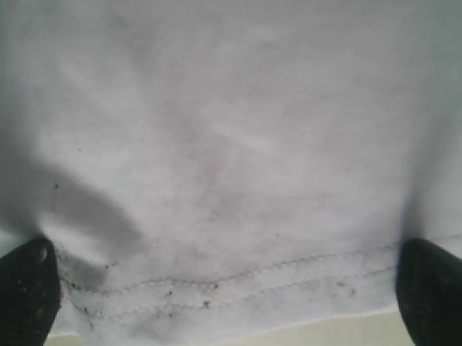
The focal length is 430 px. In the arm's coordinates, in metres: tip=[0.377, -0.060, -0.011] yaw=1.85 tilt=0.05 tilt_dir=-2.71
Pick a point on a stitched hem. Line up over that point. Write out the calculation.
Stitched hem: at (228, 294)
Going straight down, the gripper lands at: (232, 264)
Gap right in the image ≈ -0.001 m
Gap up in the image ≈ -0.009 m
Image right, in the arm's axes = (cos(yaw), sin(yaw)) = (cos(1.85), sin(1.85)) = (-0.276, 0.961)
Image up, in the arm's axes = (-sin(yaw), cos(yaw)) = (-0.961, -0.276)
Move = gap right * image right + gap up * image up = -0.001 * (-0.276, 0.961) + (-0.009) * (-0.961, -0.276) = (0.009, 0.002) m
Target = tip + move = (0.377, -0.060) + (0.009, 0.002) = (0.386, -0.058) m
Length of the move = sqrt(0.009^2 + 0.002^2) = 0.009 m
Already lined up (within 0.02 m)? 0.009 < 0.02, so yes
